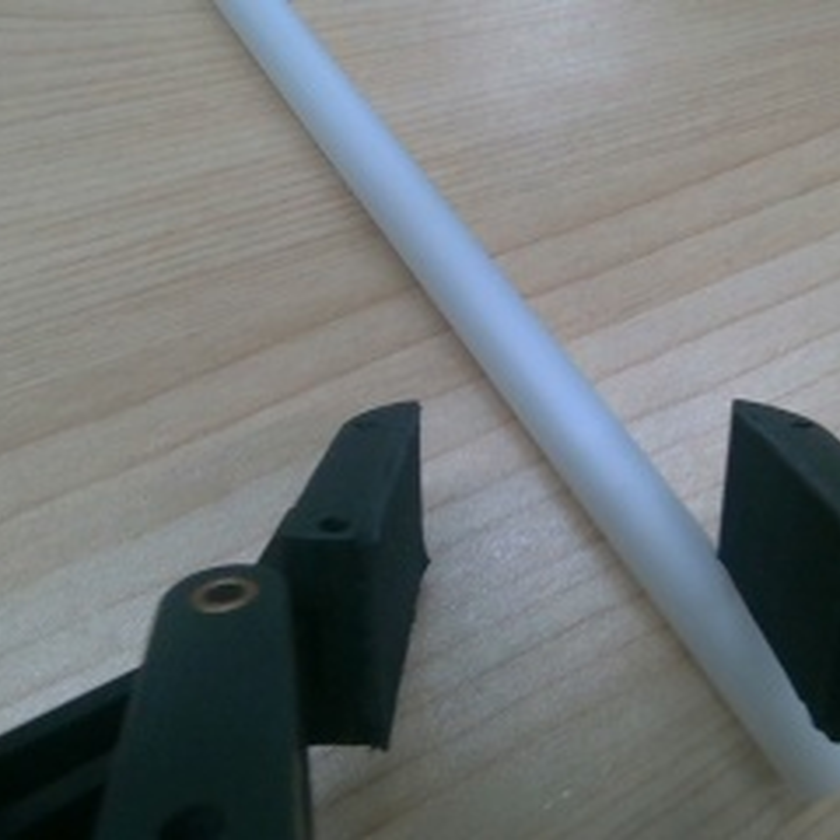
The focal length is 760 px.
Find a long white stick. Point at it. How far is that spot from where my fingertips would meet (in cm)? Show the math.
Where the fingertips would meet: at (562, 470), depth ≈ 11.4 cm
Long white stick: at (649, 526), depth ≈ 11.5 cm
Ahead = object depth - fingertip depth = 11.5 - 11.4 = 0.1 cm
Right of the fingertips ≈ 1.3 cm
Down from the fingertips ≈ 0.9 cm
Distance = √(ahead² + right² + down²) = √(0.1² + 1.3² + 0.9²) = 1.6 cm
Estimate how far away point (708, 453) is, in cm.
13.0
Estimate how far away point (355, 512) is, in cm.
7.3
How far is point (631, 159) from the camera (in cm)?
15.5
